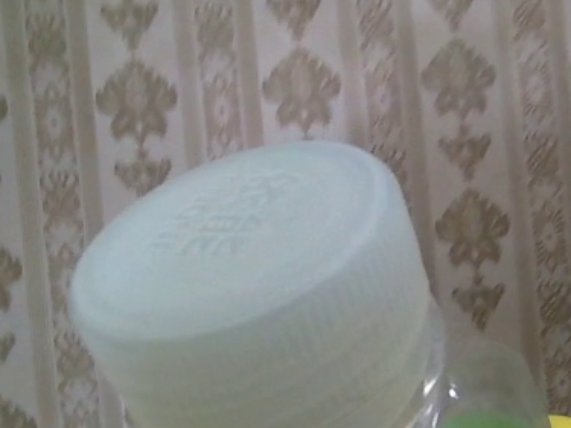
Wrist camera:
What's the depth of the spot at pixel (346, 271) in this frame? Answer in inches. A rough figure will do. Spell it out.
Three inches.
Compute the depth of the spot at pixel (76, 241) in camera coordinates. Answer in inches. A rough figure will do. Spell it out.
Twenty-one inches.
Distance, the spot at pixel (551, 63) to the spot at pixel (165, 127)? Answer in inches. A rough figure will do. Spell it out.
Fourteen inches.
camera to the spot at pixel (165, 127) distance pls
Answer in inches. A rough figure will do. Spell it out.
Twenty-one inches.
